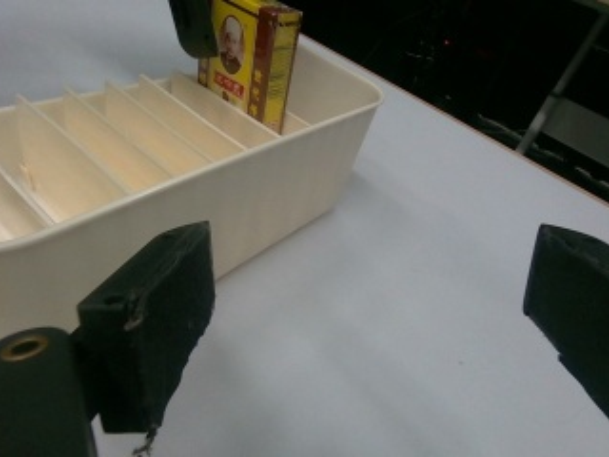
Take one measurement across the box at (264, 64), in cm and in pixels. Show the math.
Physical size: about 4.8 cm
Opposite edges: (217, 56), (290, 69)
Size in pixels = sqrt((290 - 217)^2 + (69 - 56)^2) = 74 px
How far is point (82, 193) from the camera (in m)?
0.212
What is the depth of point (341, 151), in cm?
25.1
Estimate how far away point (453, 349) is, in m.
0.246
